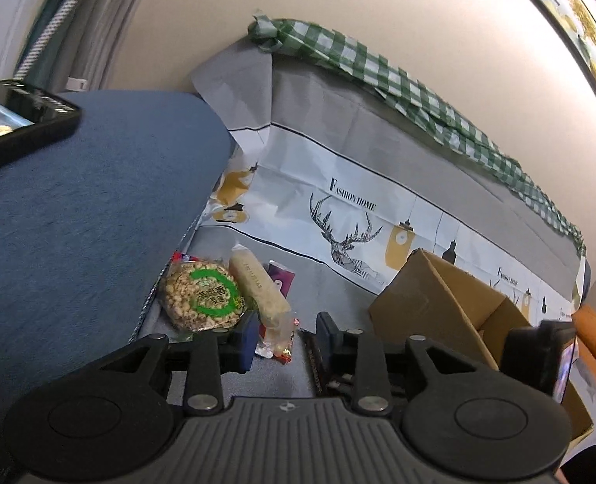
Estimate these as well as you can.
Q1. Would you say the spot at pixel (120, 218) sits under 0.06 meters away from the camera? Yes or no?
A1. No.

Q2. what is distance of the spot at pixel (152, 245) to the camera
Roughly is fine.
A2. ~17 centimeters.

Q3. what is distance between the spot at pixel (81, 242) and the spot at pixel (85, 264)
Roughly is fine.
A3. ~1 centimeter.

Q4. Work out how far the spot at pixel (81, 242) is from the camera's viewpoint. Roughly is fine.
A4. ~10 centimeters.

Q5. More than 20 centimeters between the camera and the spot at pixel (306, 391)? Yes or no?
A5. Yes.

